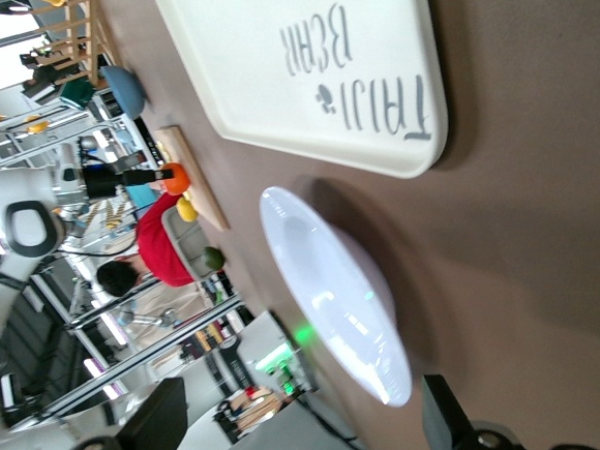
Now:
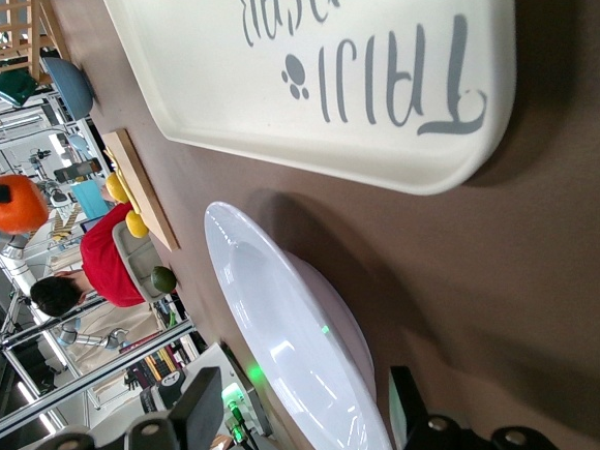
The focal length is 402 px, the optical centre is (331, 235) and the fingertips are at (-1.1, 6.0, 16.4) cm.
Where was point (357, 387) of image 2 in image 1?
[383, 320]
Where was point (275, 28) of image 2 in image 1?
[310, 67]
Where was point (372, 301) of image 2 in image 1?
[389, 254]
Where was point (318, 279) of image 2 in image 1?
[349, 240]
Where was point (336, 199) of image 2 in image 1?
[358, 181]
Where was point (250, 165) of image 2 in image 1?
[294, 158]
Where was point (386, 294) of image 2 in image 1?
[397, 247]
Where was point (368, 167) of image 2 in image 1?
[376, 160]
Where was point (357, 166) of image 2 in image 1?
[369, 160]
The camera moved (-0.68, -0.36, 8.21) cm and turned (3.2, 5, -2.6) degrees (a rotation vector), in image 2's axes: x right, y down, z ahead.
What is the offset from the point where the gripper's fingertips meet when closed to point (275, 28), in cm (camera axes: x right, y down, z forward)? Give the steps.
In image 1: (310, 67)
Lens distortion: small
Without the rotation = (310, 67) rotated by (-3.2, -5, 2.6) degrees = (282, 90)
Parallax in y = 90 - 28 = 62 px
Pixels from centre = 90 - 235 = -145 px
Depth = (focal length * move down - pixels from centre * move ahead) / parallax = (402 * (-0.36) - (-145) * 8.21) / 62 = (-144.72 - (-1190.45)) / 62 = 1045.73 / 62 = 16.9 cm
Right of the camera = (x - centre x) * depth / focal length = (275 - 331) * 16.9 / 402 = -2.4 cm
Down from the camera = (y - centre y) * depth / focal length = (28 - 235) * 16.9 / 402 = -8.7 cm
From the fingertips = (right, down, depth) - fingertips = (-2.4, -8.7, 16.9) - (-1.1, 6.0, 16.4) = (-1.3, -14.7, 0.5) cm
Between the fingers? no
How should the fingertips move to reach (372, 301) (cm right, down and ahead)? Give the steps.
In image 1: (389, 254)
Lens distortion: small
Without the rotation = (389, 254) rotated by (-3.2, -5, 2.6) degrees = (352, 278)
Parallax in y = 278 - 301 = -23 px
Pixels from centre = 278 - 235 = 43 px
Depth = (focal length * move down - pixels from centre * move ahead) / parallax = (402 * (-0.36) - 43 * 8.21) / (-23) = (-144.72 - 353.03) / (-23) = -497.75 / (-23) = 21.6 cm
Right of the camera = (x - centre x) * depth / focal length = (372 - 331) * 21.6 / 402 = 2.2 cm
Down from the camera = (y - centre y) * depth / focal length = (301 - 235) * 21.6 / 402 = 3.5 cm
From the fingertips = (right, down, depth) - fingertips = (2.2, 3.5, 21.6) - (-1.1, 6.0, 16.4) = (3.3, -2.5, 5.2) cm
Between the fingers? no
